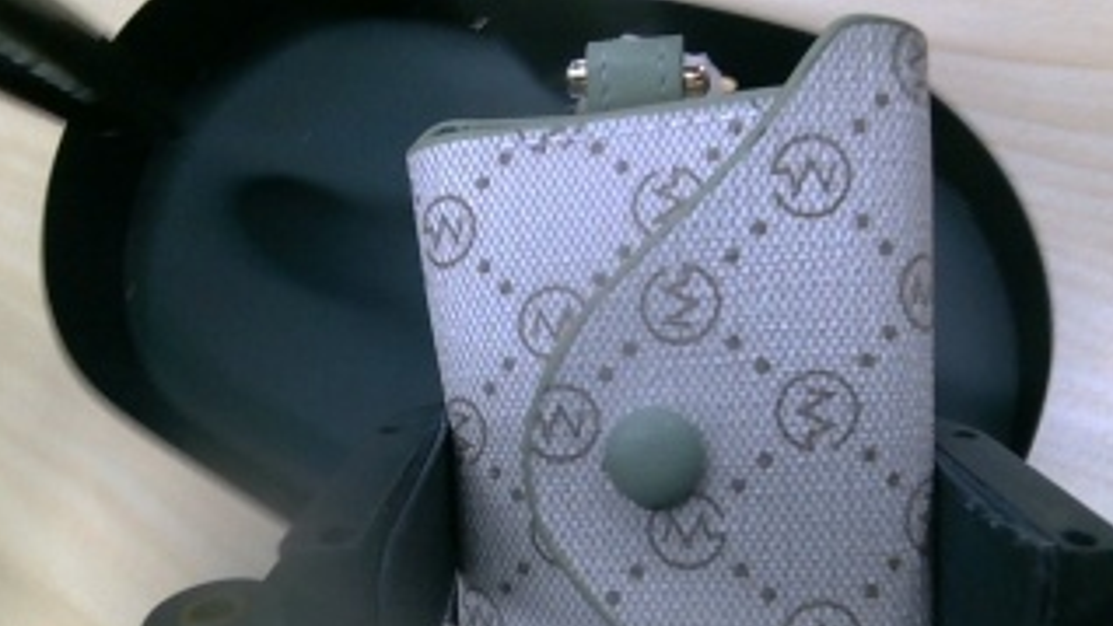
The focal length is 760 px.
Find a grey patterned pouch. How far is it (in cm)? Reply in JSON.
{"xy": [677, 250], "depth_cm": 7.7}
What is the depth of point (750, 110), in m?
0.074
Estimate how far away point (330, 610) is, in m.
0.067
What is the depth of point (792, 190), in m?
0.074
